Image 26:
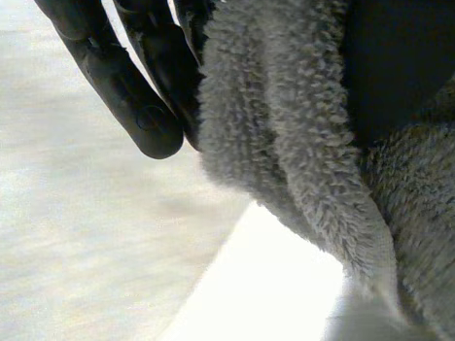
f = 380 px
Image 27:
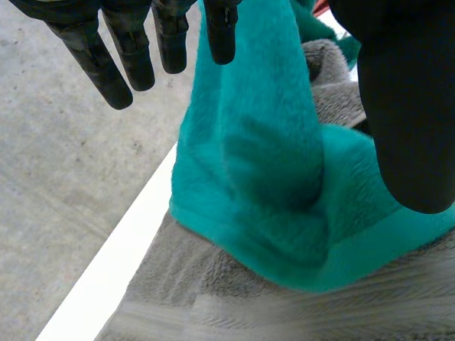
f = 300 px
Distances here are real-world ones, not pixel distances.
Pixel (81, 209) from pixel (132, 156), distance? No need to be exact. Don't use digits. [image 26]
Ten centimetres.
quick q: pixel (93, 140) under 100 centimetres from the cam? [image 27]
Yes.
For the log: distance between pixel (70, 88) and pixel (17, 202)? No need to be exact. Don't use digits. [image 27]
Twenty-seven centimetres.
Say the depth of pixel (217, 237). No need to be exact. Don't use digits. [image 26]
Fifty-eight centimetres.
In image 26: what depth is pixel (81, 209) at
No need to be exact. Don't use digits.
Fifty-two centimetres.
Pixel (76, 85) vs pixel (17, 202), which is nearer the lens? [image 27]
Pixel (17, 202).
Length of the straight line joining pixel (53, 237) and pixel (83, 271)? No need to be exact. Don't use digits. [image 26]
Six centimetres.
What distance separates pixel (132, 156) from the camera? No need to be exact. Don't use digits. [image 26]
Fifty-five centimetres.
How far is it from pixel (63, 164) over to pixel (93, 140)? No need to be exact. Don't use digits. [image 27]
Eight centimetres.
